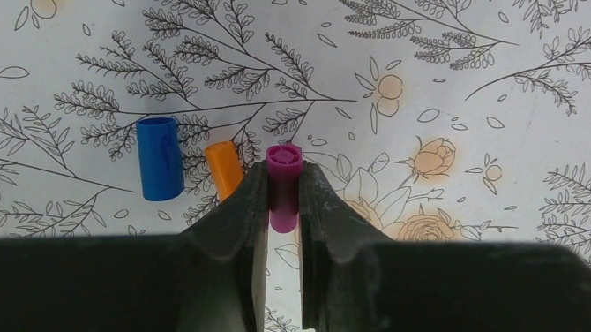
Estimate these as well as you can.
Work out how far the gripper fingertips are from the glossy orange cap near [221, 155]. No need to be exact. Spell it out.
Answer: three centimetres
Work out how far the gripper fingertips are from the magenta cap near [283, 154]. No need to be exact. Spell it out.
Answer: two centimetres
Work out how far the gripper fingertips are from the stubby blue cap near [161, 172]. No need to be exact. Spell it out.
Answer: five centimetres
